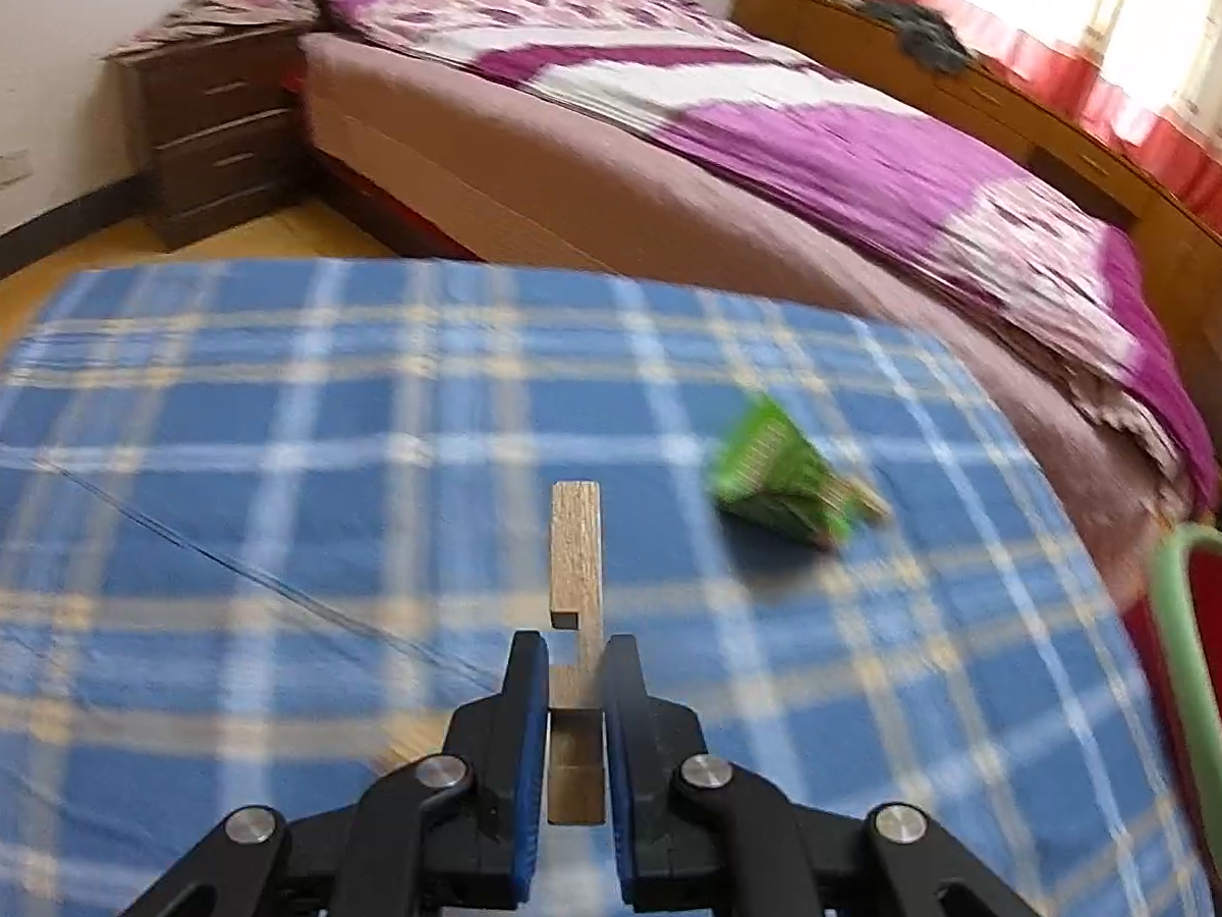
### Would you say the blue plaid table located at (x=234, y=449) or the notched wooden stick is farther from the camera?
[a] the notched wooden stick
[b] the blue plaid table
b

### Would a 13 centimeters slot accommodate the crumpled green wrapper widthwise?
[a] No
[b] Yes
b

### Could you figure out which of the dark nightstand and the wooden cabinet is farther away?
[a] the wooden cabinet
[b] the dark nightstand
a

